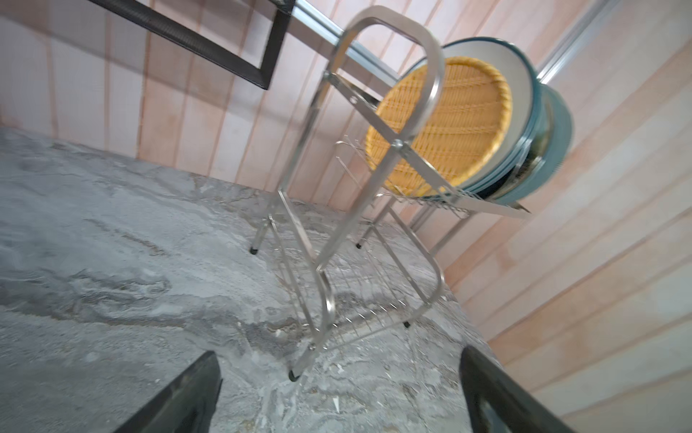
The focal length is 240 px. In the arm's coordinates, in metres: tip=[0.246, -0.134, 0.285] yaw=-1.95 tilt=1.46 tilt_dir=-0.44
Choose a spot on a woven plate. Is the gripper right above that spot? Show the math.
Woven plate: at (460, 137)
Where the gripper would land: below the image
Error right in the image ≈ 0.122 m
Error up in the image ≈ 0.239 m
Image right, in the arm's axes = (cos(yaw), sin(yaw)) = (cos(-1.95), sin(-1.95)) = (-0.370, -0.929)
Image up, in the arm's axes = (-sin(yaw), cos(yaw)) = (0.929, -0.370)
Move = error right * image right + error up * image up = 0.122 * (-0.370, -0.929) + 0.239 * (0.929, -0.370) = (0.177, -0.202) m
Target = tip + move = (0.246, -0.134) + (0.177, -0.202) = (0.423, -0.336) m
Length of the move = sqrt(0.177^2 + (-0.202)^2) = 0.269 m
Lined up (within 0.02 m)? 0.269 >= 0.02, so no
